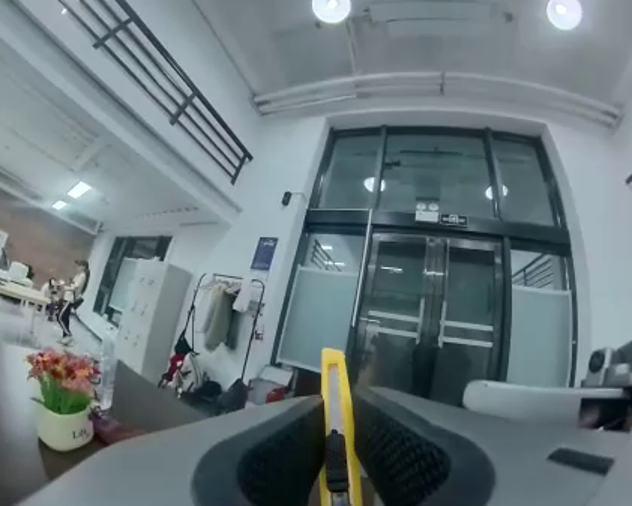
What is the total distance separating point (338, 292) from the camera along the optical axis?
2.586 m

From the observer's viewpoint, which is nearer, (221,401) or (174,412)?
(174,412)

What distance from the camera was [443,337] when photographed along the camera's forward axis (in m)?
1.971

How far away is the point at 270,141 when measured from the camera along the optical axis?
3.574 m

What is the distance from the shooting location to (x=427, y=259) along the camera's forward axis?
233.9 centimetres

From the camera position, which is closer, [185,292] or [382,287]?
[382,287]

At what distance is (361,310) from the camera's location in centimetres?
237.5

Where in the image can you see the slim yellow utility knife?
[335,419]

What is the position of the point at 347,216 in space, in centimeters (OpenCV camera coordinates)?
(39.1, -45.7, 283.2)

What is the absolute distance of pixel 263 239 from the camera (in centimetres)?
283.6

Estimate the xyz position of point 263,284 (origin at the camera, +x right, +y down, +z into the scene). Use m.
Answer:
(-0.580, 0.340, 2.456)

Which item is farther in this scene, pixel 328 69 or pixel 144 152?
pixel 328 69

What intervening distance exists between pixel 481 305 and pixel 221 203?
3312 millimetres

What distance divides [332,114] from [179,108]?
2155 mm

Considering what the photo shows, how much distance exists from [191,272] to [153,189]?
4.203 ft

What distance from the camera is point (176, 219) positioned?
3.623 meters

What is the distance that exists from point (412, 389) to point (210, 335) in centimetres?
207.0

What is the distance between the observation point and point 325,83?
3.028 meters
